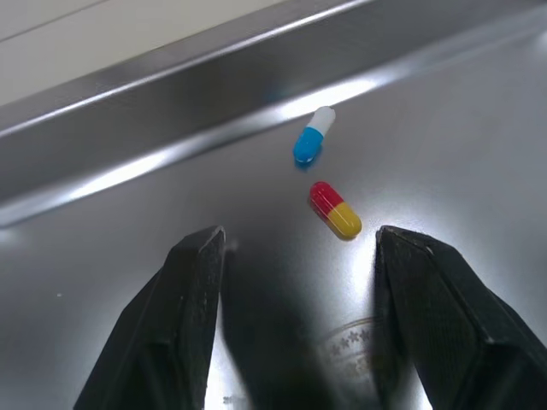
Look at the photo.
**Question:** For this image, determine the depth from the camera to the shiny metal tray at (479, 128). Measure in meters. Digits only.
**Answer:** 0.115

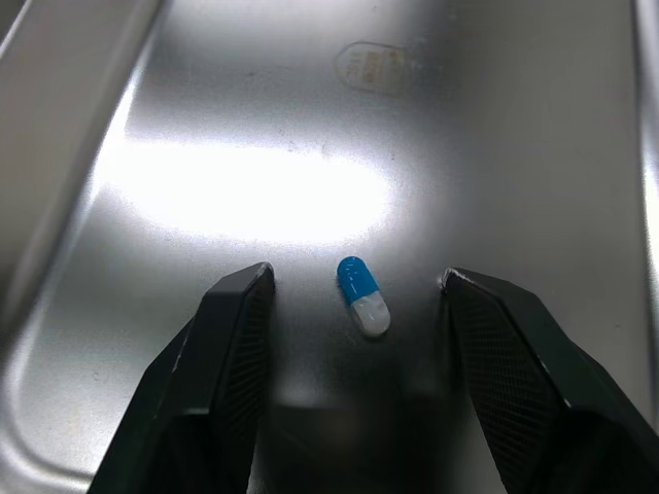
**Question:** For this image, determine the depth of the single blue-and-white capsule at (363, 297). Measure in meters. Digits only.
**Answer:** 0.101

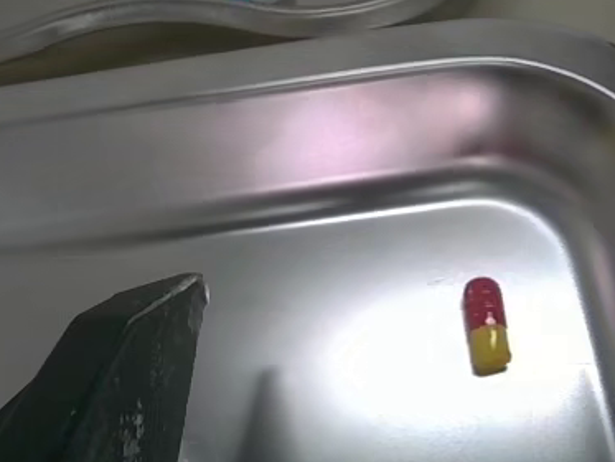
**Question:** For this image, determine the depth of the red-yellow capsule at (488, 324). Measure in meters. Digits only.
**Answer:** 0.125

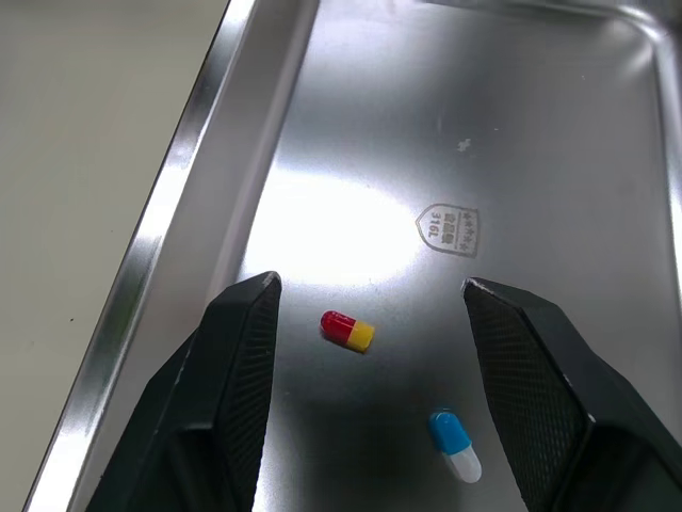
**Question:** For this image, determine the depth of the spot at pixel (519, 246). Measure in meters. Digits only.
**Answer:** 0.156

